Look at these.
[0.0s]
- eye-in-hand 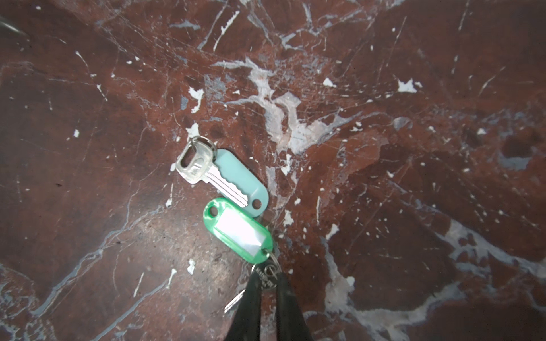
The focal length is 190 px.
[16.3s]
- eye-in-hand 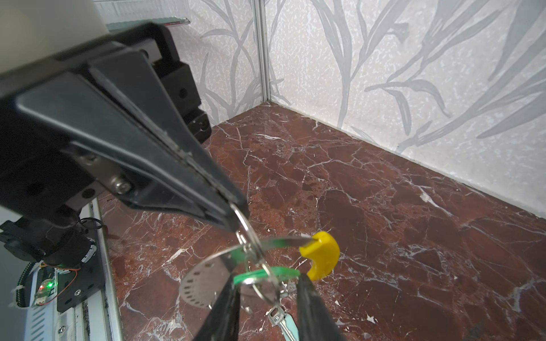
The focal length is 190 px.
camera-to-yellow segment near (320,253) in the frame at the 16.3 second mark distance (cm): 10
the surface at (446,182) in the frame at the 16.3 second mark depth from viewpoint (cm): 46
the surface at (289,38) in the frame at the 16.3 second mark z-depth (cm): 69
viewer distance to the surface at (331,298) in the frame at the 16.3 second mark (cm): 32
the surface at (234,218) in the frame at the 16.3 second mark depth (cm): 7
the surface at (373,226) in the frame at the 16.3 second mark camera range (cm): 40
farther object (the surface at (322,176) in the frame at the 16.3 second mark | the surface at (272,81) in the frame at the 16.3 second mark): surface at (272,81) in the frame at the 16.3 second mark
